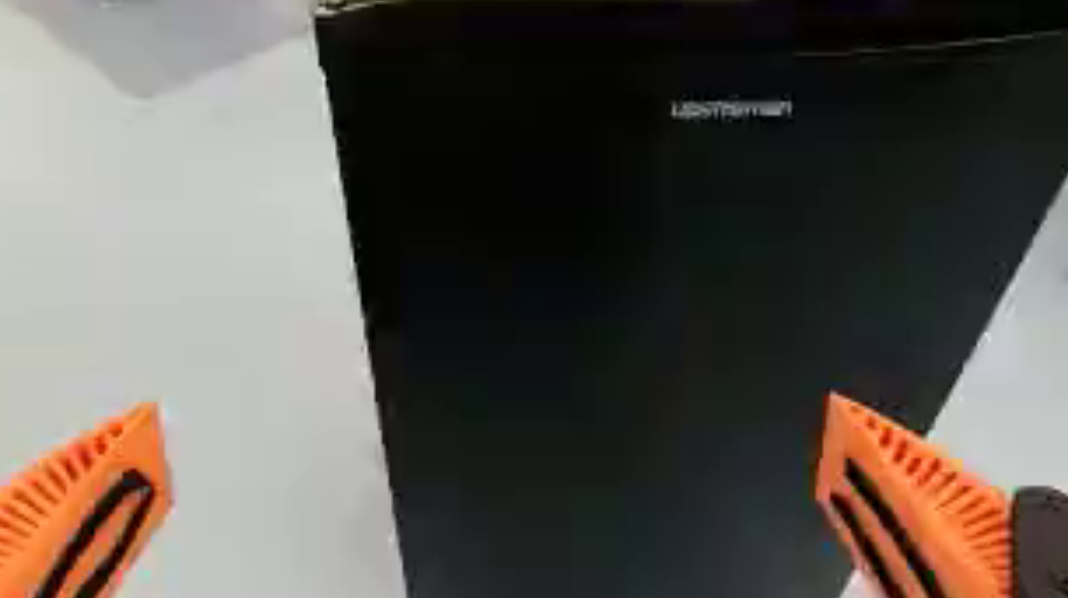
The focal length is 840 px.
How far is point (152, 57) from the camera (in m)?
2.058
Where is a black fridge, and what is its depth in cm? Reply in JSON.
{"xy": [719, 92], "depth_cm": 48.3}
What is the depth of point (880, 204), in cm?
54.0
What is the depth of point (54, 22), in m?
2.220
